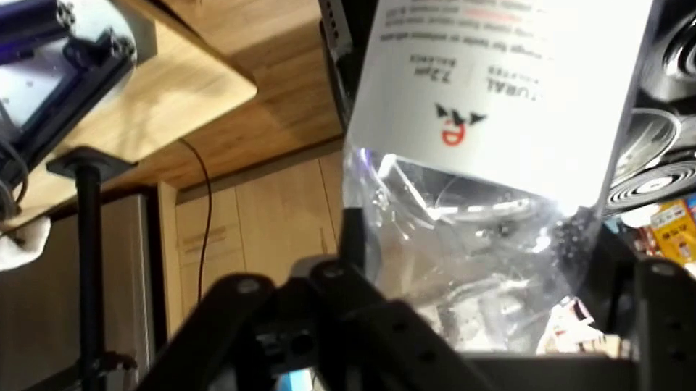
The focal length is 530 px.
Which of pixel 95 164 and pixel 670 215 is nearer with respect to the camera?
pixel 95 164

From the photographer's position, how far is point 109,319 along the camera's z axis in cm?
235.0

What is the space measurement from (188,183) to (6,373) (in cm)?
114.6

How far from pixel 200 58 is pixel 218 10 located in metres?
1.29

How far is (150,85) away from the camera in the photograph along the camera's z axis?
64.1 centimetres

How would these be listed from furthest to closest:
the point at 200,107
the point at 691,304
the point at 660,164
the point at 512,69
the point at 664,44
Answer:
the point at 660,164 > the point at 200,107 > the point at 664,44 > the point at 512,69 > the point at 691,304

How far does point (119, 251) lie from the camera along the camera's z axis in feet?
8.08

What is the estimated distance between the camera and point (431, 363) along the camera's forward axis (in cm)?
8.5

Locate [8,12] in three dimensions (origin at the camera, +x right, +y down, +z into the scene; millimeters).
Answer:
(-304, -165, 490)

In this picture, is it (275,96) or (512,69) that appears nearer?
(512,69)

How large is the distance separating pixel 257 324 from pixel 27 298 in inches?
114.31

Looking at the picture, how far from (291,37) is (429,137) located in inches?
75.67

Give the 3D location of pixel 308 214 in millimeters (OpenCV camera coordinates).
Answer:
(-172, 84, 2346)

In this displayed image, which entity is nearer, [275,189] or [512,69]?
[512,69]

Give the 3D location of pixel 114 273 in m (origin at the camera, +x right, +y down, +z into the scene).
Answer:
(-1.040, 0.347, 2.427)

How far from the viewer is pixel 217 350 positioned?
95mm

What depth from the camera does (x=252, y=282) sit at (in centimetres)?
11.5

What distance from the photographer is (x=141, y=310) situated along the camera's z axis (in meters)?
2.29

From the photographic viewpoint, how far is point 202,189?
2.64 metres

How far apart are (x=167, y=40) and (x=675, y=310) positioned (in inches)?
22.70

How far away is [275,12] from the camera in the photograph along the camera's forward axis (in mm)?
1847

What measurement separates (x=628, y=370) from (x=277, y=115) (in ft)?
7.77

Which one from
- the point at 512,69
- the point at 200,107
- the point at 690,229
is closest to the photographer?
the point at 512,69
